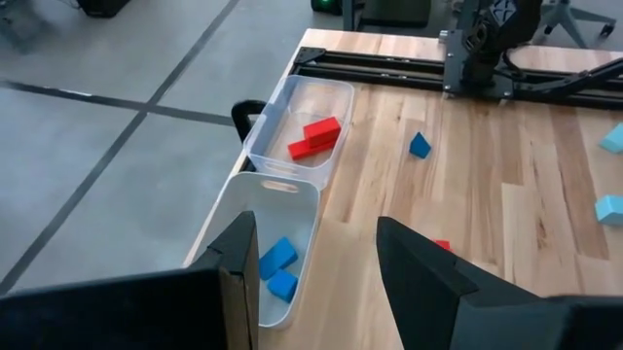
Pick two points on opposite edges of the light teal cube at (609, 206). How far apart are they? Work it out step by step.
Actual size ≈ 4.3 cm
Edge pixels: (609, 195), (609, 225)
Size in the image = 225 - 195 = 30 px
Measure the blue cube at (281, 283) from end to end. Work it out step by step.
Actual size ≈ 3.5 cm
Edge pixels: (271, 278), (294, 291)
Size in the image = sqrt((294 - 271)^2 + (291 - 278)^2) = 26 px
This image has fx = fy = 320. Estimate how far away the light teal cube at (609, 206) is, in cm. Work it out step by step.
Depth = focal length * actual size / size in the image = 320 * 4.3 / 30 = 45.9 cm
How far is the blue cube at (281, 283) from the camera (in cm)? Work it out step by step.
Depth = focal length * actual size / size in the image = 320 * 3.5 / 26 = 43.1 cm
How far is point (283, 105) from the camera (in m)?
0.636
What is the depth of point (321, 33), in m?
0.793
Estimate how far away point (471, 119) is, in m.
0.593
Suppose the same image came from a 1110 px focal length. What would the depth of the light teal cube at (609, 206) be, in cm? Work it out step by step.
Depth = focal length * actual size / size in the image = 1110 * 4.3 / 30 = 159.1 cm
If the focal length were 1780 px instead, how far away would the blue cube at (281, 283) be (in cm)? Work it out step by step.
Depth = focal length * actual size / size in the image = 1780 * 3.5 / 26 = 239.6 cm
